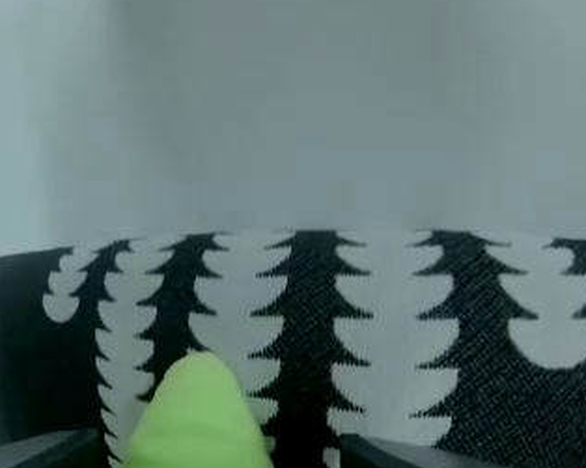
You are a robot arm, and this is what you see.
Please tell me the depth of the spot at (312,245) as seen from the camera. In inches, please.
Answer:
5.4 in
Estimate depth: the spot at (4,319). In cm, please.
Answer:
16.0 cm
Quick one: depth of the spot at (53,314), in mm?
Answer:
148 mm
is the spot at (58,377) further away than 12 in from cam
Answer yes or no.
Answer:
no
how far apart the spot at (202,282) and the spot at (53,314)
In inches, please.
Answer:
5.0 in
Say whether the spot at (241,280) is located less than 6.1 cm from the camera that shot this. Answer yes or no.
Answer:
no
